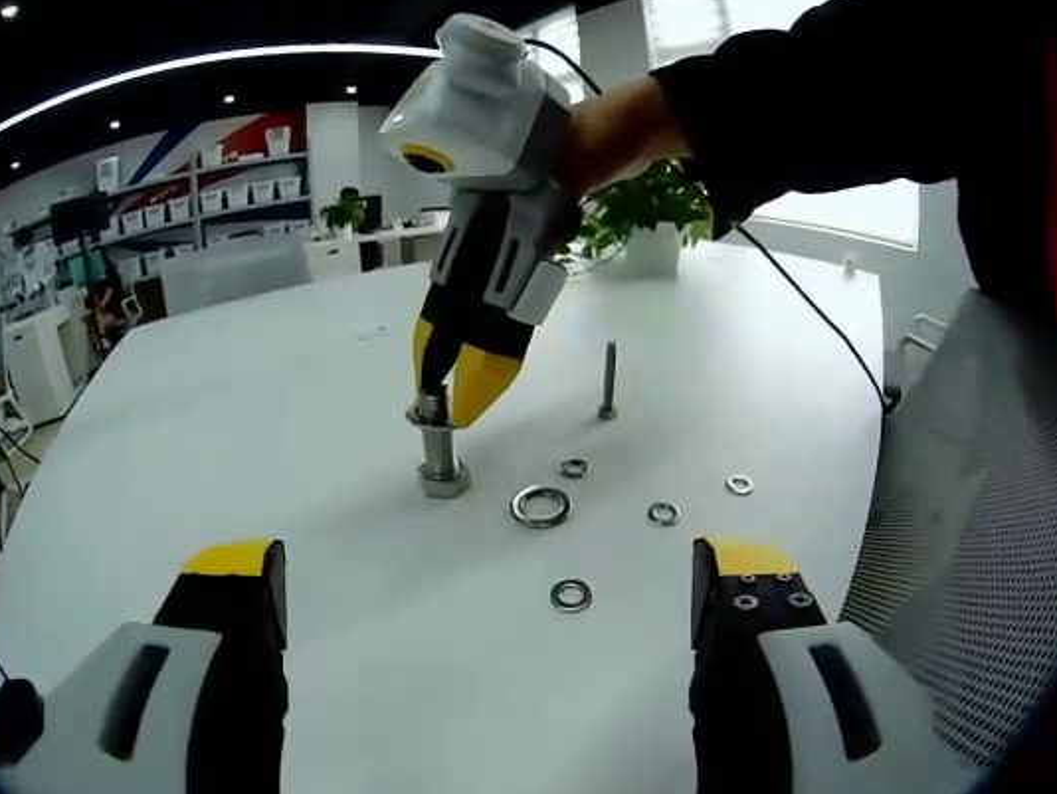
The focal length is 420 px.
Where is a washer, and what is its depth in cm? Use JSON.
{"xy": [539, 492], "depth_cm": 24.7}
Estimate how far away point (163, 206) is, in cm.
393.1
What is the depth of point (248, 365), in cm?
48.9
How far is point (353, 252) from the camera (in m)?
3.049
